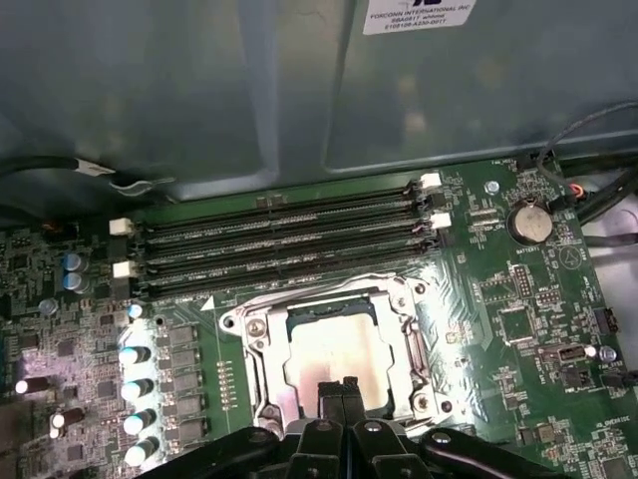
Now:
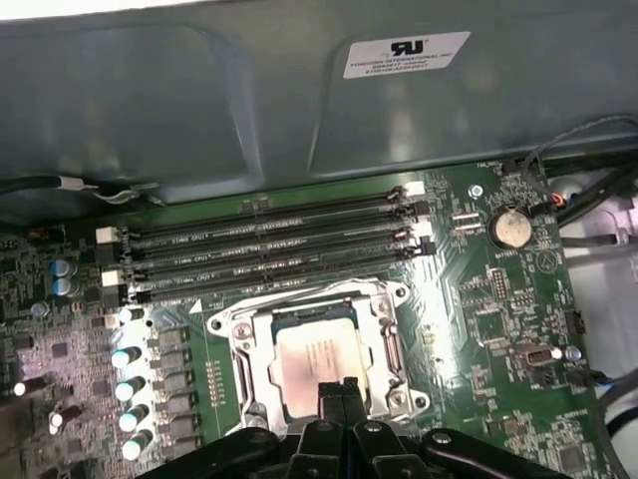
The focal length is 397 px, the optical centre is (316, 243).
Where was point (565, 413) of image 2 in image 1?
[605, 420]
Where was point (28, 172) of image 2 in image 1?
[47, 150]
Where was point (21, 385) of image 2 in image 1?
[23, 383]
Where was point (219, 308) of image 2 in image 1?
[232, 305]
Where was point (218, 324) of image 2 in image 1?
[231, 322]
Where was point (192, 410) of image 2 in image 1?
[202, 414]
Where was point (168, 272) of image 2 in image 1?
[181, 268]
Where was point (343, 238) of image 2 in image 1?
[359, 233]
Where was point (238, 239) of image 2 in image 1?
[252, 235]
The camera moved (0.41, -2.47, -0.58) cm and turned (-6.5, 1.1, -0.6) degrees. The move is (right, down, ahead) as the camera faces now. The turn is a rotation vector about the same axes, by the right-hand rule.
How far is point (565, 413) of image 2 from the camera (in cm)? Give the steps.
Match in image 1: (605, 420)
Lens distortion: small
Corrected for the turn = (605, 420) rotated by (6.5, -1.1, 0.6) degrees = (580, 369)
Shift in y = 369 − 413 = -44 px
Pixels from centre = 369 − 243 = 126 px
Depth = (focal length × move down − pixels from centre × move ahead) ÷ shift = (397 × (-2.47) − 126 × (-0.58)) ÷ (-44) = (-980.59 − (-73.08)) ÷ (-44) = -907.51 ÷ (-44) = 20.6 cm
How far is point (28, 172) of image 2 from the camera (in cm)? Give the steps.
Match in image 1: (47, 150)
Lens distortion: small
Corrected for the turn = (47, 150) rotated by (6.5, -1.1, 0.6) degrees = (27, 96)
Shift in y = 96 − 172 = -76 px
Pixels from centre = 96 − 243 = -147 px
Depth = (focal length × move down − pixels from centre × move ahead) ÷ shift = (397 × (-2.47) − (-147) × (-0.58)) ÷ (-76) = (-980.59 − 85.26) ÷ (-76) = -1065.85 ÷ (-76) = 14.0 cm
